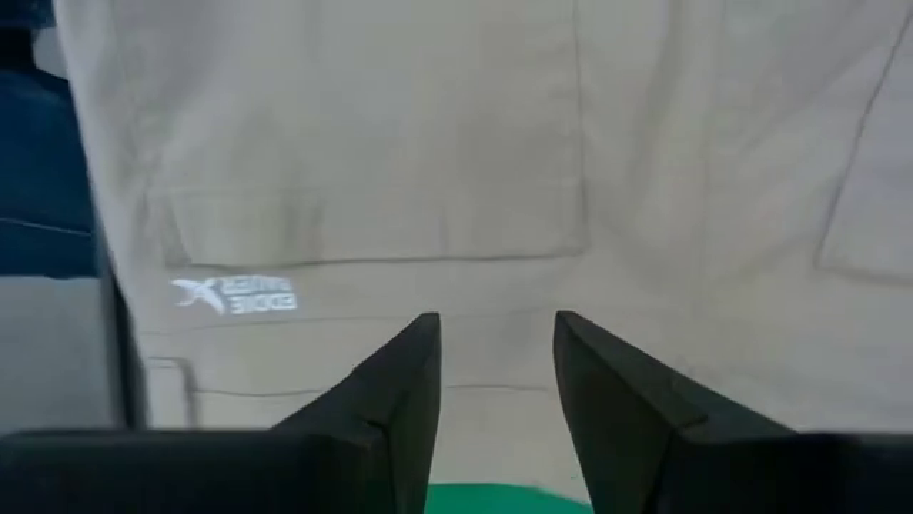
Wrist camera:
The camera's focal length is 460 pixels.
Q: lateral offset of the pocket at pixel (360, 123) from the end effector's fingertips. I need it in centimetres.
Left by 4.5 cm

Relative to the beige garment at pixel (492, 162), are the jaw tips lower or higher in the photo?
Lower

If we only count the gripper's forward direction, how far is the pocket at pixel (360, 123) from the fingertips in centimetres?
Approximately 7.1 cm

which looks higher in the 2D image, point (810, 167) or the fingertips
Point (810, 167)

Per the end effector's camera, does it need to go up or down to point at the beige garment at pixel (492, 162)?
Up

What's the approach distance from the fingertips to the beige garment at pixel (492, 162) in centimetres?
Approximately 6.9 cm

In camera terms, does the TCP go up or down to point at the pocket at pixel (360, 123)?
Up

